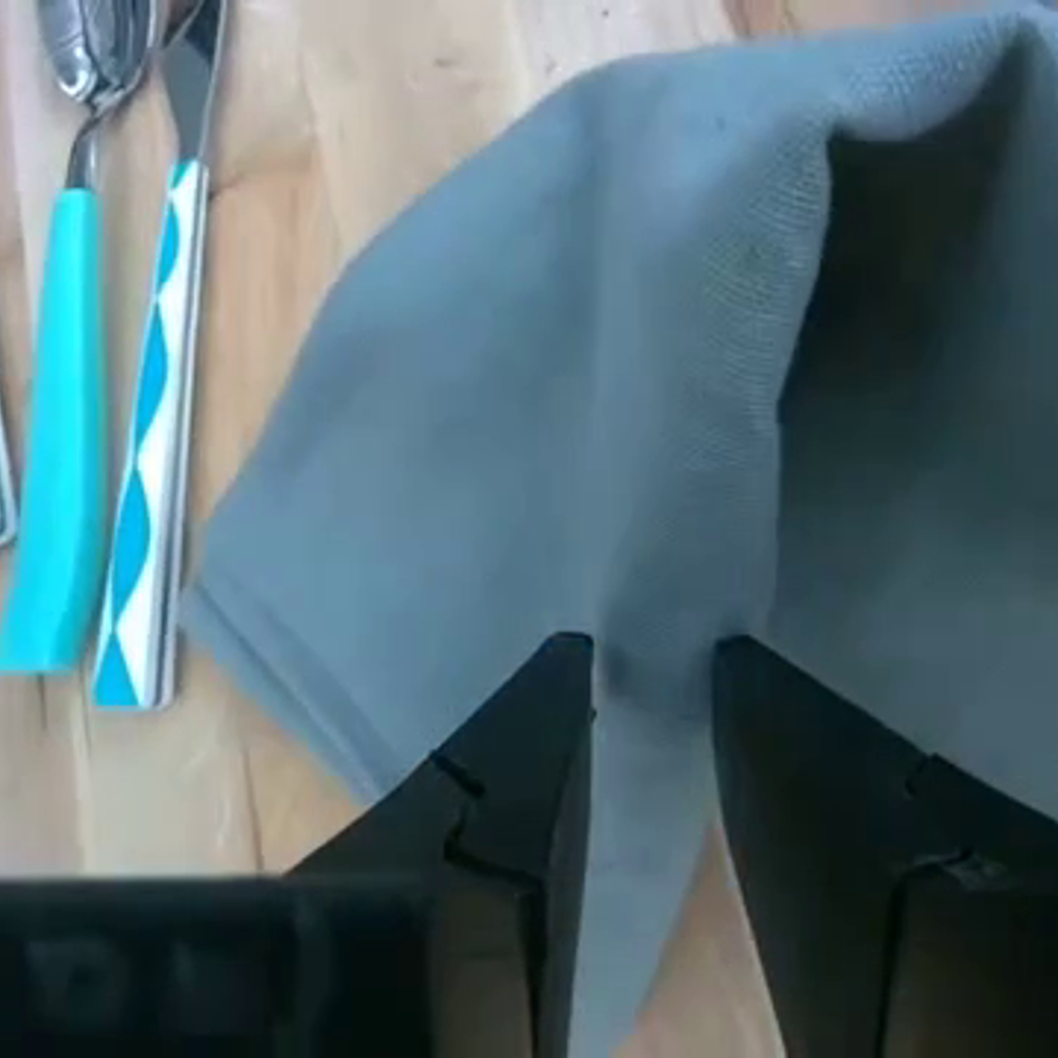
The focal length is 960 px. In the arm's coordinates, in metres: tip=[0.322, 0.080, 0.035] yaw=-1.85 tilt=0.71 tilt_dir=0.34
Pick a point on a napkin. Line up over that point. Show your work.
Napkin: pixel (653, 601)
Going straight down, the gripper lands at: (694, 693)
Gap right in the picture ≈ -0.004 m
Gap up in the picture ≈ 0.010 m
Picture right, in the arm's axes = (cos(yaw), sin(yaw)) = (cos(-1.85), sin(-1.85)) = (-0.276, -0.961)
Picture up, in the arm's axes = (-sin(yaw), cos(yaw)) = (0.961, -0.276)
Move = gap right * picture right + gap up * picture up = -0.004 * (-0.276, -0.961) + 0.010 * (0.961, -0.276) = (0.011, 0.001) m
Goal = tip + move = (0.322, 0.080) + (0.011, 0.001) = (0.333, 0.081) m
Length of the move = sqrt(0.011^2 + 0.001^2) = 0.011 m
Already lined up (within 0.02 m)? 0.011 < 0.02, so yes
